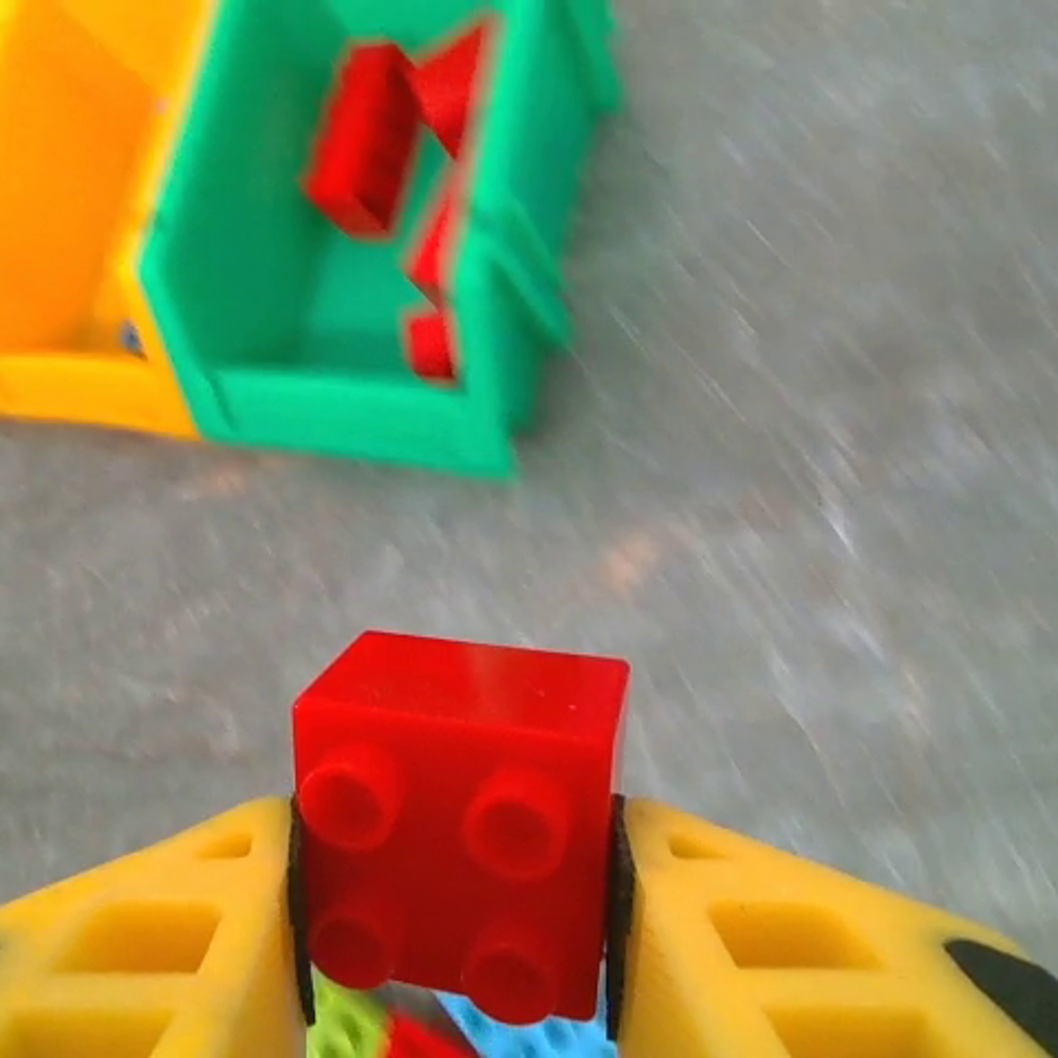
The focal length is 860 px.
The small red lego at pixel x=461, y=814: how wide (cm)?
The small red lego at pixel x=461, y=814 has a width of 2.9 cm.
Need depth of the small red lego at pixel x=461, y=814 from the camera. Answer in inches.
The small red lego at pixel x=461, y=814 sits 3.2 in from the camera.
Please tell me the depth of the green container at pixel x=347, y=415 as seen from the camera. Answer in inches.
The estimated depth of the green container at pixel x=347, y=415 from the camera is 10.6 in.
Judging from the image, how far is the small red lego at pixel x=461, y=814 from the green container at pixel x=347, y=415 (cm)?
A string stretched from the small red lego at pixel x=461, y=814 to the green container at pixel x=347, y=415 would measure 20.2 cm.
